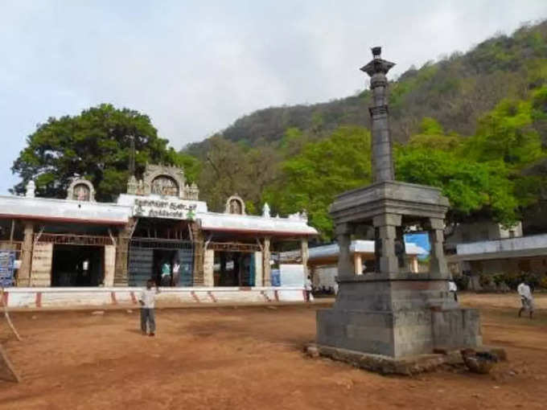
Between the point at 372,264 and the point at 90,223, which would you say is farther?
the point at 372,264

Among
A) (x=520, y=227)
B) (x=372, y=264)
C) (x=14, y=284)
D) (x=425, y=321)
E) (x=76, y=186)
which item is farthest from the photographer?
(x=520, y=227)

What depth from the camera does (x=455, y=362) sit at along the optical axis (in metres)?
8.08

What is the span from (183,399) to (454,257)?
119 feet

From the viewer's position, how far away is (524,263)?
1363 inches

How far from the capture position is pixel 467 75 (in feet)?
249

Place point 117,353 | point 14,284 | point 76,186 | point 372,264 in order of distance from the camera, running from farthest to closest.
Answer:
point 372,264
point 76,186
point 14,284
point 117,353

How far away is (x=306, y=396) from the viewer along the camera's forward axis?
6320mm

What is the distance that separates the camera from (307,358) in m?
9.12

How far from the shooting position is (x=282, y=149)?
63.8 meters

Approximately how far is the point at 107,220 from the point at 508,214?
3074 centimetres

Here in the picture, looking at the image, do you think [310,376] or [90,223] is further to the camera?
[90,223]

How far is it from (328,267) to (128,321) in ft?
84.1

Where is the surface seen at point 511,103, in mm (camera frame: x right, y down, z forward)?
(25109, -10749, 46969)

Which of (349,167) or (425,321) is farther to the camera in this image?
(349,167)

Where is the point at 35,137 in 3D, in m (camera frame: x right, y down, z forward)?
(-18.39, -5.20, 34.41)

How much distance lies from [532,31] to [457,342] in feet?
290

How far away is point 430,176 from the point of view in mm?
35625

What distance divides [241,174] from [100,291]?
23417 millimetres

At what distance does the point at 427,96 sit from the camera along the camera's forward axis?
246 ft

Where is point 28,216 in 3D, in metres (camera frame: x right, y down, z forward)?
(-11.15, 0.53, 20.23)

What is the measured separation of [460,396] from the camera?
6.26m

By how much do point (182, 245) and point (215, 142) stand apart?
20794 mm
